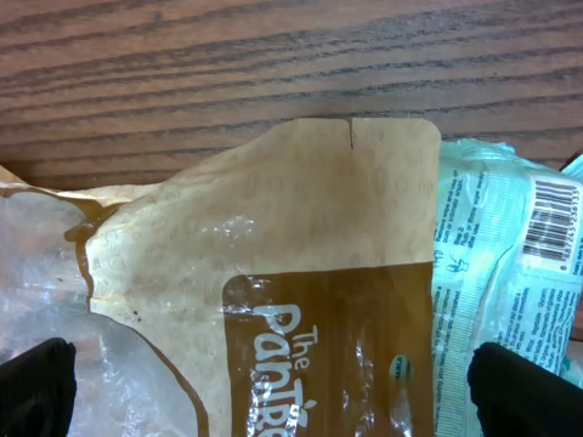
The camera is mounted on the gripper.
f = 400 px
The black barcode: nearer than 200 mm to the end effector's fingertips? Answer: Yes
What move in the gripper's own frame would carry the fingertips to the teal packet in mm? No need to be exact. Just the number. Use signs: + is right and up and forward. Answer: (74, 22, 39)
